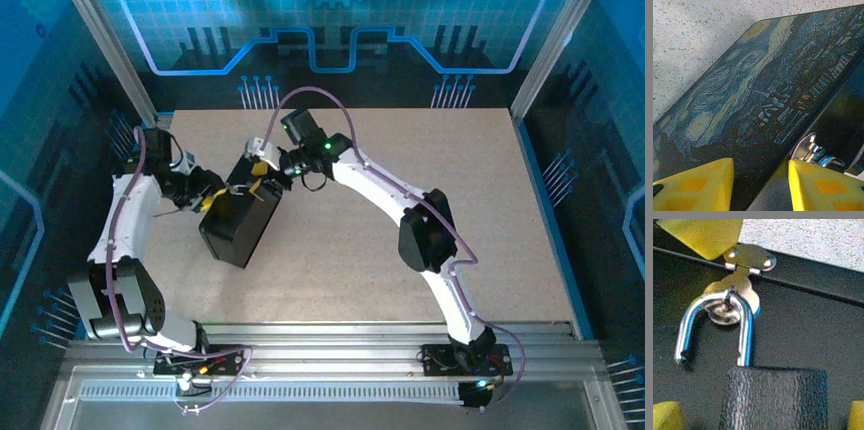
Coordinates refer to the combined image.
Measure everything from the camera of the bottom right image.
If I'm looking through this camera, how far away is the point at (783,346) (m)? 0.114
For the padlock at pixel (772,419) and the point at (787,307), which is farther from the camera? point at (787,307)
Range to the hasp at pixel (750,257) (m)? 0.128
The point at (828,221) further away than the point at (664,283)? Yes
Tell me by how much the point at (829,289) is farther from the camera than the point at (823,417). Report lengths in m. 0.035
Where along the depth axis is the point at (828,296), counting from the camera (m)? 0.122
